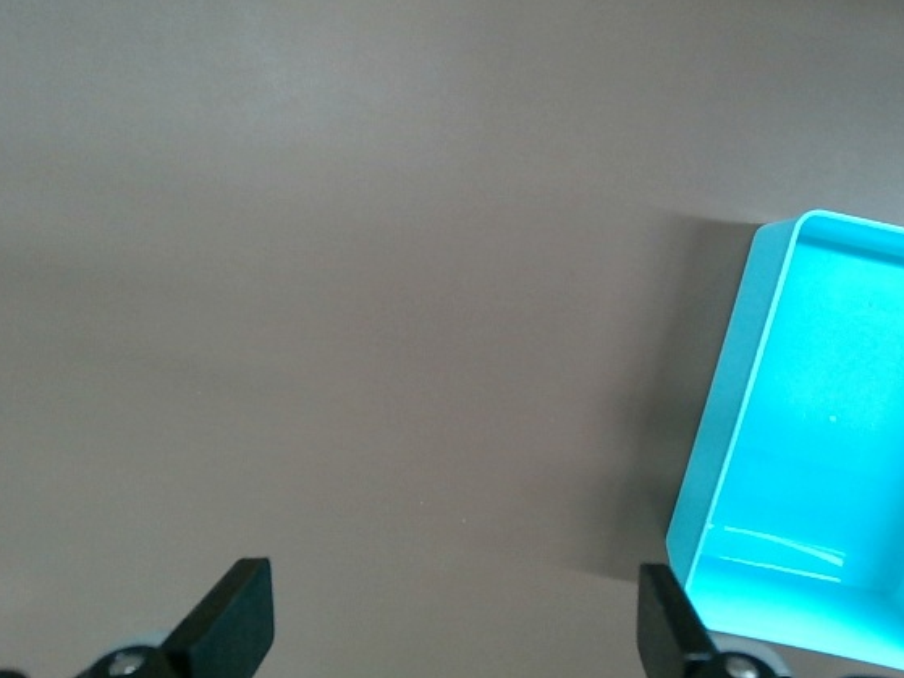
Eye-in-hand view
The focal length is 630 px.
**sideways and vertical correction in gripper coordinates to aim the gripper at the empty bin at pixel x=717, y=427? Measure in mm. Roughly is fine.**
right by 186 mm, down by 42 mm

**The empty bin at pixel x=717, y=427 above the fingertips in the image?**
yes

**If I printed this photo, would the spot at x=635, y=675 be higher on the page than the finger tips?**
no

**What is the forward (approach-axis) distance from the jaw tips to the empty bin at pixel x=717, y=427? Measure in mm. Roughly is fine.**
about 331 mm

